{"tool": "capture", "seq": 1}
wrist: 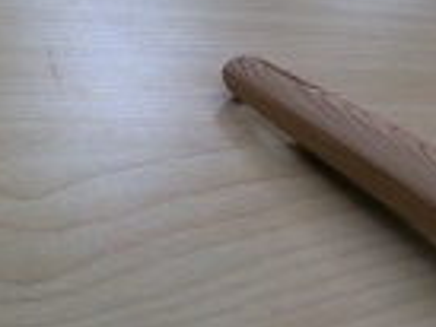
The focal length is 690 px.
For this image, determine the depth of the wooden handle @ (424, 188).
7 inches
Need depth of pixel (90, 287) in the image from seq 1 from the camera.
6 inches
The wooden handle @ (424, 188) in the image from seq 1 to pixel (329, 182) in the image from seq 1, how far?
1 inch
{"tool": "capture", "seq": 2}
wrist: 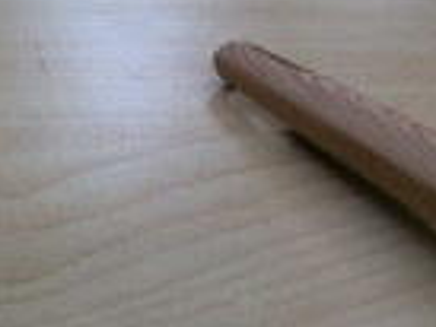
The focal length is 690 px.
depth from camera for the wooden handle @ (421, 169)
6 inches
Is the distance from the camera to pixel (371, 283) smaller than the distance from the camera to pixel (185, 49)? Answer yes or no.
yes
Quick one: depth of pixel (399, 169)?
6 inches
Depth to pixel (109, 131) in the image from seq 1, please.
7 inches
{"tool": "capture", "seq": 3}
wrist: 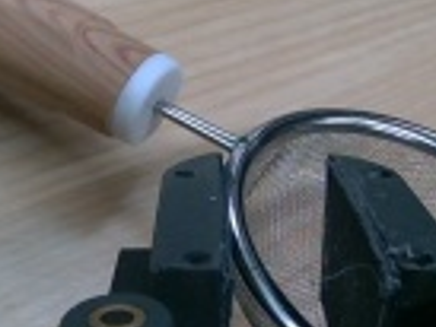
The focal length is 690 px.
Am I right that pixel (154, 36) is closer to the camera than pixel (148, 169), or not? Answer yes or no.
no
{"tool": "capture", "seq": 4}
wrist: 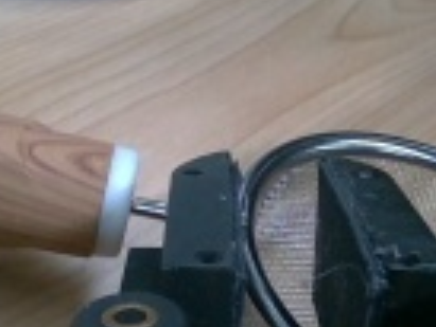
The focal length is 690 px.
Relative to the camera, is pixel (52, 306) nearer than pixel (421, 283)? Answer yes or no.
no
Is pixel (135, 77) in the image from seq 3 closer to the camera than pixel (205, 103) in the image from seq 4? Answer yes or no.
yes
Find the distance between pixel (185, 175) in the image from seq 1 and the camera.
7 inches
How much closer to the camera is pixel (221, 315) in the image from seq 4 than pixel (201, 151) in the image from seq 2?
4 inches
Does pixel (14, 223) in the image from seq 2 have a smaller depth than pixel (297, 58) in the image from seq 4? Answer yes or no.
yes
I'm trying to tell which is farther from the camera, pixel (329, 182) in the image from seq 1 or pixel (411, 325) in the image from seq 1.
pixel (329, 182) in the image from seq 1
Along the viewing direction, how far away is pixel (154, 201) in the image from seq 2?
6 inches
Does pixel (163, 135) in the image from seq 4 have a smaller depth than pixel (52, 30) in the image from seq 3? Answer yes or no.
no
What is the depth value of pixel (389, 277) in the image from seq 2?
6 inches
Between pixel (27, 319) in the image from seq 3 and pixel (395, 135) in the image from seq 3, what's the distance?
3 inches
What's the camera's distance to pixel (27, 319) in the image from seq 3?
5 inches
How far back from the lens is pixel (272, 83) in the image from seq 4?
7 inches
